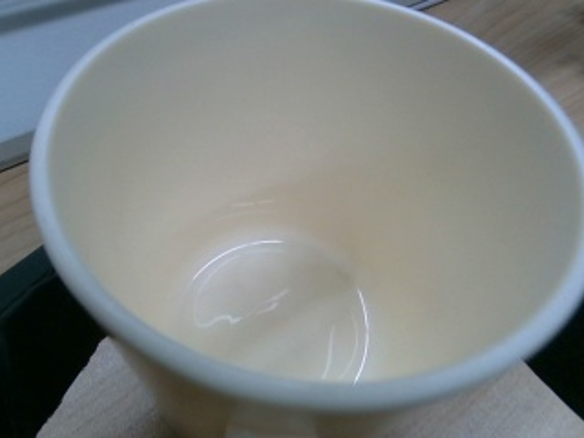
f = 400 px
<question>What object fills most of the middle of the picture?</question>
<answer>A cream-coloured cup</answer>
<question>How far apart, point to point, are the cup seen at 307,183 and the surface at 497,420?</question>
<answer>9.3 centimeters</answer>
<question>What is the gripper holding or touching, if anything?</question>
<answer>No gripper is clearly visible, so it can't be seen holding or touching anything.</answer>
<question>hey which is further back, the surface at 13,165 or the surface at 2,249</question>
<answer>The surface at 13,165</answer>
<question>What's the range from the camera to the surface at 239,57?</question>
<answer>9.2 centimeters</answer>
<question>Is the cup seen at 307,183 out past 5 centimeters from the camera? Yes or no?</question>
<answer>Yes</answer>
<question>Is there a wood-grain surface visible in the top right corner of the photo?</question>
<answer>Yes, there is</answer>
